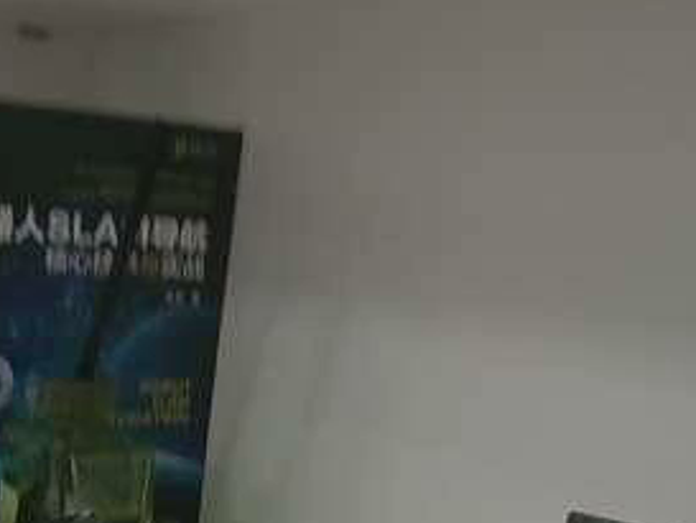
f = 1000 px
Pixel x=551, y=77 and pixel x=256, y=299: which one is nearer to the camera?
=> pixel x=551, y=77
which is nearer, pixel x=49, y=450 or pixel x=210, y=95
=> pixel x=49, y=450
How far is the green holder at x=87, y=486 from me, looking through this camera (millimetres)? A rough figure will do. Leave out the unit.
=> 472
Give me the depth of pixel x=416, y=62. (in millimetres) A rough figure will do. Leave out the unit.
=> 488
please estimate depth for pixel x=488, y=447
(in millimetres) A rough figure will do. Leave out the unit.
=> 448
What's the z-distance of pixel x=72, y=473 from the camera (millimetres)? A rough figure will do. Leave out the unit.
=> 469
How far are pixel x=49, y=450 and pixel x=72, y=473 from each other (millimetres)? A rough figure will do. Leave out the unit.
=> 20
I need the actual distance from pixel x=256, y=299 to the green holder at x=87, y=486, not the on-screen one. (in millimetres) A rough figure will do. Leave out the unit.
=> 155
